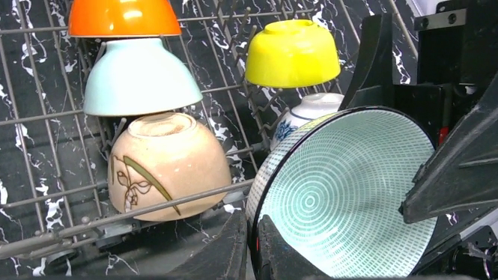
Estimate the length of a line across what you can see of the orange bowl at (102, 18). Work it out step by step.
Physical size: about 10.5 cm
Edge pixels: (69, 18), (176, 18)
Apparent size = 176 - 69 = 107 px
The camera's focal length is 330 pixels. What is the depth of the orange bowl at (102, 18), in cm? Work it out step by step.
Depth = focal length * physical size / apparent size = 330 * 10.5 / 107 = 32.4 cm
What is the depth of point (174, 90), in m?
0.303
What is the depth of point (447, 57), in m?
0.215
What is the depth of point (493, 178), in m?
0.166
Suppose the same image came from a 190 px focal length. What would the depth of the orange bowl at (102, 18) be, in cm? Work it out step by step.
Depth = focal length * physical size / apparent size = 190 * 10.5 / 107 = 18.6 cm
